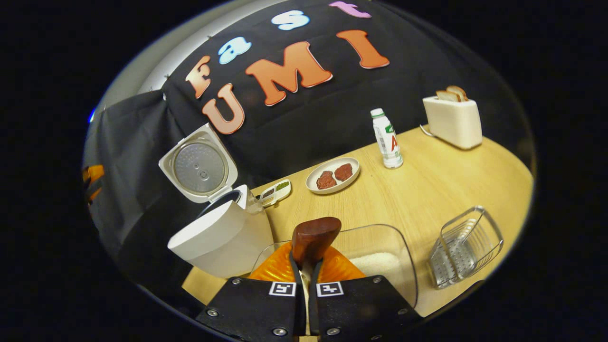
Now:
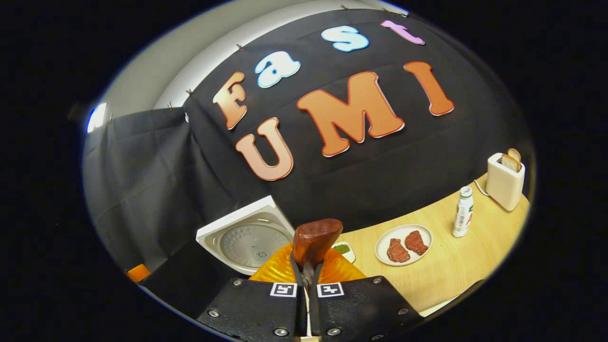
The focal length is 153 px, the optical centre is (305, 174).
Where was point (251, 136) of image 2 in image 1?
[213, 100]
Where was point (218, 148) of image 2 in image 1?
[188, 115]
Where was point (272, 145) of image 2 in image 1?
[228, 104]
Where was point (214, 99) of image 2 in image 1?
[187, 78]
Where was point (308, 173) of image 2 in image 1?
[256, 123]
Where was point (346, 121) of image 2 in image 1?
[282, 78]
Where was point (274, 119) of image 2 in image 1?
[229, 84]
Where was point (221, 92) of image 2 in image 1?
[192, 72]
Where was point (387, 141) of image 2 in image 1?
[319, 90]
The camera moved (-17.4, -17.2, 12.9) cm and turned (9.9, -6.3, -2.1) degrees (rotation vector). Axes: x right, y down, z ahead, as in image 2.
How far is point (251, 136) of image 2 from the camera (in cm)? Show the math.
Match in image 1: (213, 100)
Lens distortion: too large to triangulate
Depth ≈ 64.7 cm
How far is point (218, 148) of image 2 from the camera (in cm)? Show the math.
Match in image 1: (188, 115)
Lens distortion: too large to triangulate
Depth ≈ 73.5 cm
